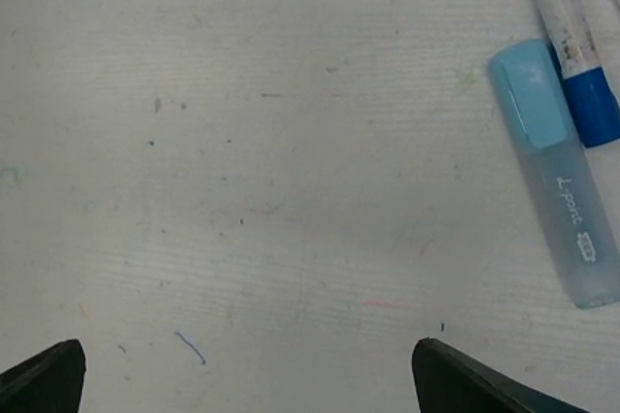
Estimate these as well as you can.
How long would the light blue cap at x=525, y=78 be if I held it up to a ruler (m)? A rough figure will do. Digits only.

0.04

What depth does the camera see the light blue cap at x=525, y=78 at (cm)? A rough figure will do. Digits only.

24

